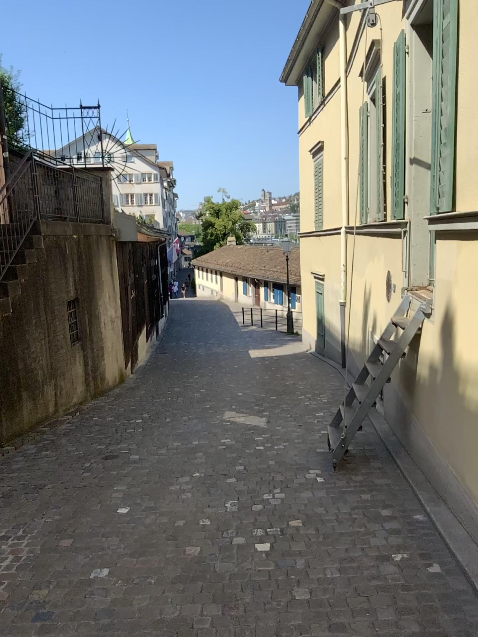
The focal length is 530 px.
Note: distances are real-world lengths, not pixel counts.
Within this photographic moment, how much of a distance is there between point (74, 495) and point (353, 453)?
242cm

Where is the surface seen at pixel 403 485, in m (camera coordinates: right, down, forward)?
(1.22, 1.26, 3.98)

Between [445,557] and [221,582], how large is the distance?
1.22 metres

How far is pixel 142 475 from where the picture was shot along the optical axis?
4598 millimetres

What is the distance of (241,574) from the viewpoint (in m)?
2.84

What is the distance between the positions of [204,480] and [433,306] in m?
2.27

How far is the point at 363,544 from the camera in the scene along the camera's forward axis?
3.08 meters

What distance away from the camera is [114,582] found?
2.83 meters

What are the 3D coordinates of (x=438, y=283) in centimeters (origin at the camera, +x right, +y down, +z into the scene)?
(139, -23, 374)

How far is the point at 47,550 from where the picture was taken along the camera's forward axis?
3291mm

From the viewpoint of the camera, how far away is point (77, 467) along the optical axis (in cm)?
496

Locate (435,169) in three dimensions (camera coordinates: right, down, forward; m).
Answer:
(1.30, -0.98, 3.53)

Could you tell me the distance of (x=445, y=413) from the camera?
11.6 ft

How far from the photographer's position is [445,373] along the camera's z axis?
352 centimetres

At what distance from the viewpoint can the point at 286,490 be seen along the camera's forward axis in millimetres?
4051

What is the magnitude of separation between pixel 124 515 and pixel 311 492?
4.49 ft
